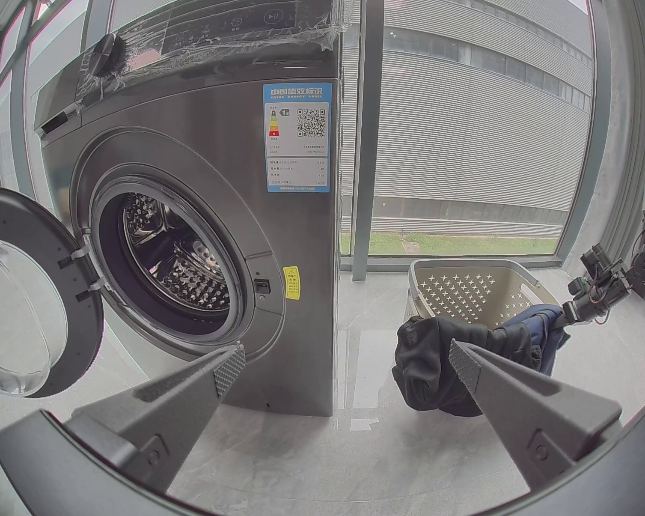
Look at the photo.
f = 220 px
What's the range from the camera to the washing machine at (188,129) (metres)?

0.199 metres

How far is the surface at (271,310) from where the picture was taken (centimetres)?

33.0 centimetres

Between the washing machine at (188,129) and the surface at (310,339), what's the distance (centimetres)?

33.3 centimetres

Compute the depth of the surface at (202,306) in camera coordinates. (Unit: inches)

18.7 inches

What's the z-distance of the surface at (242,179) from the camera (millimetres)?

225 millimetres

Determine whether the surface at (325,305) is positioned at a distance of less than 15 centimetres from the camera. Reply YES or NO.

NO

